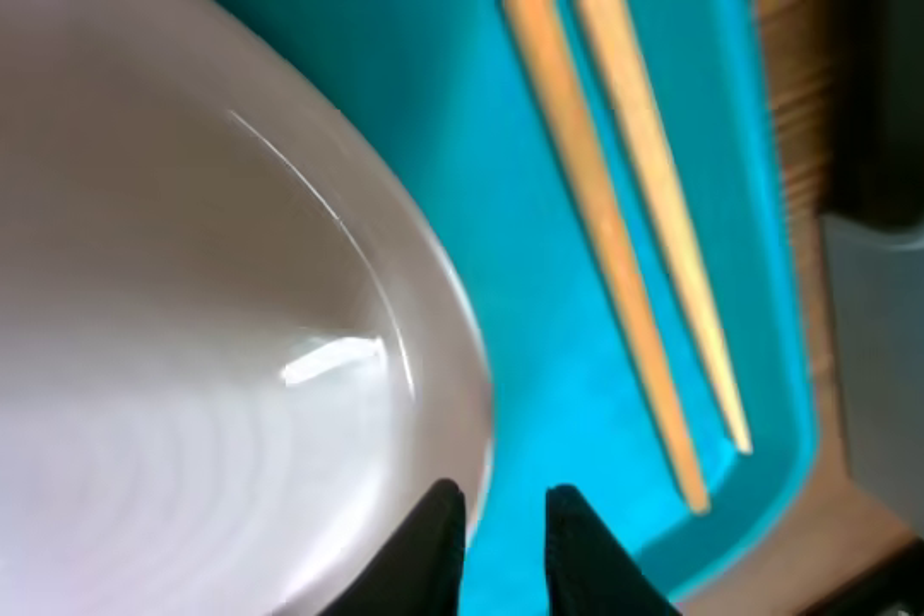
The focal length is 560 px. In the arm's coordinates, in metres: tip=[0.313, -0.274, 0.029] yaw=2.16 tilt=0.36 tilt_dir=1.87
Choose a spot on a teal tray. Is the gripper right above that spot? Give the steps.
Teal tray: at (411, 62)
Going straight down, the gripper lands at: (456, 399)
Error right in the picture ≈ -0.003 m
Error up in the picture ≈ 0.066 m
Picture right, in the arm's axes = (cos(yaw), sin(yaw)) = (cos(2.16), sin(2.16)) = (-0.556, 0.831)
Picture up, in the arm's axes = (-sin(yaw), cos(yaw)) = (-0.831, -0.556)
Move = error right * picture right + error up * picture up = -0.003 * (-0.556, 0.831) + 0.066 * (-0.831, -0.556) = (-0.053, -0.039) m
Target = tip + move = (0.313, -0.274) + (-0.053, -0.039) = (0.260, -0.313) m
Distance to move = sqrt((-0.053)^2 + (-0.039)^2) = 0.066 m
Lined up (within 0.02 m)? 0.066 >= 0.02, so no
